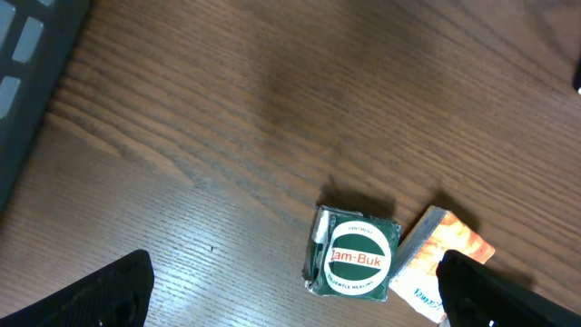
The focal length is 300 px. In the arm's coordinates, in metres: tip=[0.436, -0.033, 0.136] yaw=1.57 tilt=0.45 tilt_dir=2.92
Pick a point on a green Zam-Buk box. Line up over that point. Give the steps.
Green Zam-Buk box: pixel (351, 248)
Where the gripper would land: (272, 202)
Error right in the picture ≈ 0.057 m
Error up in the picture ≈ -0.029 m
Picture right, in the arm's axes = (cos(yaw), sin(yaw)) = (cos(1.57), sin(1.57)) = (0.001, 1.000)
Picture up, in the arm's axes = (-sin(yaw), cos(yaw)) = (-1.000, 0.001)
Move = error right · picture right + error up · picture up = 0.057 · (0.001, 1.000) + (-0.029) · (-1.000, 0.001) = (0.029, 0.057) m
Target = tip + move = (0.436, -0.033) + (0.029, 0.057) = (0.465, 0.024) m
Length of the move = √(0.029² + 0.057²) = 0.064 m
Lined up to begin with (within 0.02 m)? 0.064 ≥ 0.02, so no
